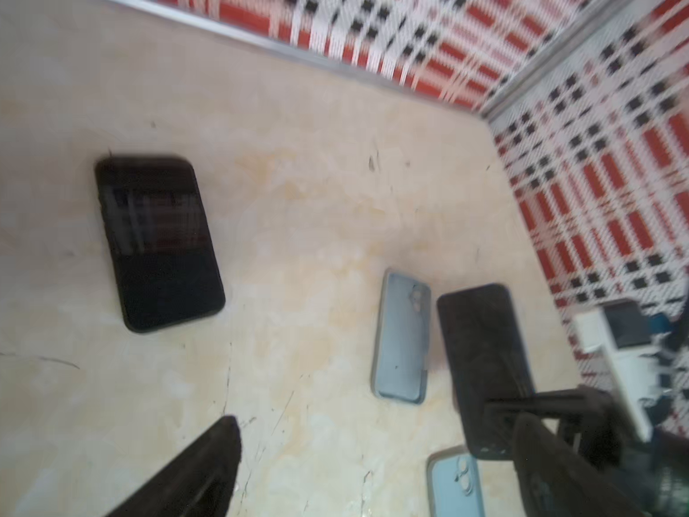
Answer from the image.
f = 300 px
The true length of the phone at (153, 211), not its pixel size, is 15.1 centimeters.
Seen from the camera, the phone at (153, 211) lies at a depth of 27.0 centimeters.
